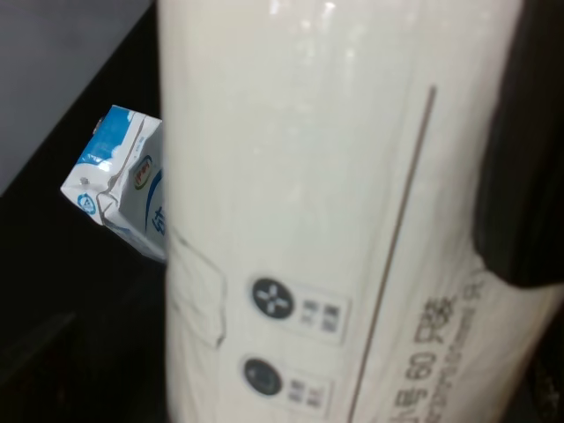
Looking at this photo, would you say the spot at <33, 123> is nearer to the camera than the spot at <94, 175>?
No
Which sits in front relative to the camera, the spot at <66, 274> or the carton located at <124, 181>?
The carton located at <124, 181>
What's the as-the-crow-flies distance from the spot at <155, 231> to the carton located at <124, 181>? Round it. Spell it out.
Two inches
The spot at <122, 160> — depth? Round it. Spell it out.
Thirteen inches
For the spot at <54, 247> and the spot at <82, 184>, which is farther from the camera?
The spot at <54, 247>
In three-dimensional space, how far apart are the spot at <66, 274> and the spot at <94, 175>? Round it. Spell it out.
Five inches
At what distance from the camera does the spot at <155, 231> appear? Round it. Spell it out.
Fourteen inches
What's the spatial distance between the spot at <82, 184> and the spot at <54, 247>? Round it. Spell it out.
Five inches
